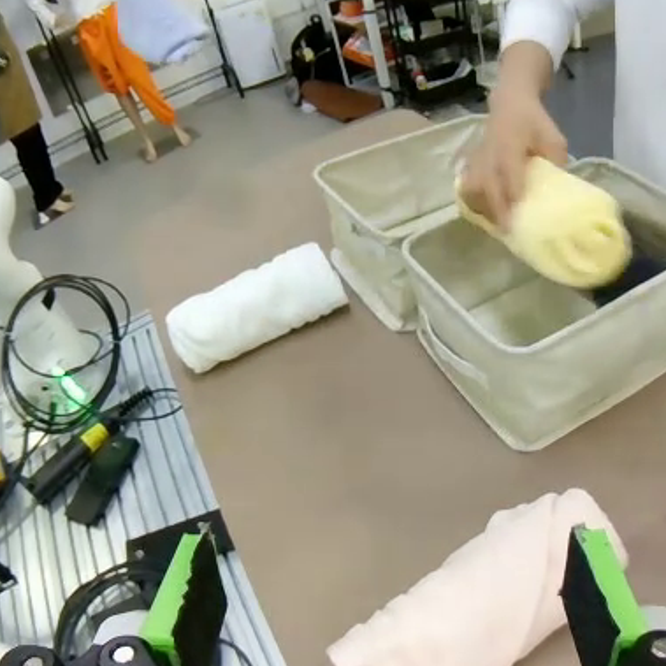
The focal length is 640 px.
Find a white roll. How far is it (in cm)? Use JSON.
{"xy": [296, 289], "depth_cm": 74.2}
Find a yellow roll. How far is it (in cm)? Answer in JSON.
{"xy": [568, 232], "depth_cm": 51.4}
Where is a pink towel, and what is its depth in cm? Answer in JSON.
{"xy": [431, 654], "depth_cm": 40.3}
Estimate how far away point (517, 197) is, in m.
0.54
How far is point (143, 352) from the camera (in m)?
1.05
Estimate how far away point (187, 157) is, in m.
3.39
